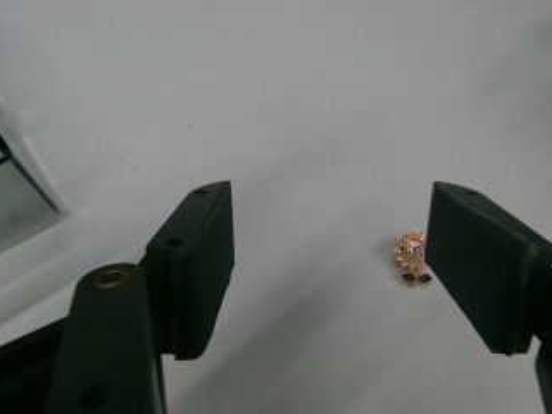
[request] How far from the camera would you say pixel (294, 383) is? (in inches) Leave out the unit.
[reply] 4.9
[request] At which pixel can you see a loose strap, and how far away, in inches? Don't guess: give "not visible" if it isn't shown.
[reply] not visible
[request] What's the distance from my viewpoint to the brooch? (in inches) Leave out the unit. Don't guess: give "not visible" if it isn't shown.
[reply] 5.6
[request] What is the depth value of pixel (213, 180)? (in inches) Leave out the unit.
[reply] 6.2
